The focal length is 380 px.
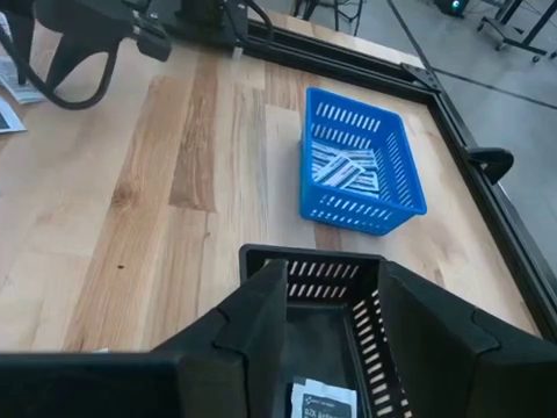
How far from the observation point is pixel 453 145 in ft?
1.713

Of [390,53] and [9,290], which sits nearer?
[9,290]

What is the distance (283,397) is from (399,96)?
19.39 inches

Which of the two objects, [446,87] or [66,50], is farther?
[446,87]

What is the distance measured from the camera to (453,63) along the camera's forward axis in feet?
11.384

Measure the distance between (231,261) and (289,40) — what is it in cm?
40.7

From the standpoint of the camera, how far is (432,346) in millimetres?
71

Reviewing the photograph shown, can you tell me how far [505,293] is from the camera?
372 millimetres

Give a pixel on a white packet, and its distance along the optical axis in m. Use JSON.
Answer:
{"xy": [325, 400], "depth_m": 0.244}

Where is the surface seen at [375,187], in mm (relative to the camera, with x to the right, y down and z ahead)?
(107, -23, 409)

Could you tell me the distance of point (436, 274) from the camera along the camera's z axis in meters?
0.361

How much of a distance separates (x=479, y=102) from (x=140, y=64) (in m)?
3.287

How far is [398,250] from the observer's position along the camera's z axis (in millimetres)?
367

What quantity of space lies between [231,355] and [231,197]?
0.966 ft

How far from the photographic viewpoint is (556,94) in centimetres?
378.9

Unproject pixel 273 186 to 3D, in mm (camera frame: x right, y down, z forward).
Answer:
(-5, -22, 373)

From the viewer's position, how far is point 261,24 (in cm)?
57.2

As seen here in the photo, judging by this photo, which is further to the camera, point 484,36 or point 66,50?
point 484,36
